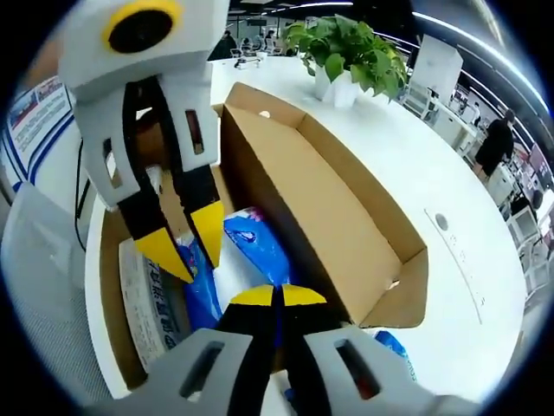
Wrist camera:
- Please estimate how far the point at (x=225, y=167) lies from the point at (x=299, y=79).
A. 46 centimetres B. 65 centimetres C. 33 centimetres
- B.
- how far away is the point at (x=357, y=281) from the point at (x=264, y=125)
A. 10 centimetres B. 15 centimetres C. 22 centimetres
- C.
- What distance is the point at (x=357, y=281) from the camera at?
A. 23 centimetres B. 11 centimetres
- B.
- depth of the point at (x=298, y=62)
A. 101 centimetres B. 22 centimetres C. 47 centimetres D. 10 centimetres
- A.
- Can you see whether the point at (x=299, y=79) or the point at (x=264, y=125) is farther from the camera?
A. the point at (x=299, y=79) B. the point at (x=264, y=125)
- A.
- Distance of the point at (x=225, y=167) from the lens?
A. 37 centimetres B. 52 centimetres C. 26 centimetres
- C.
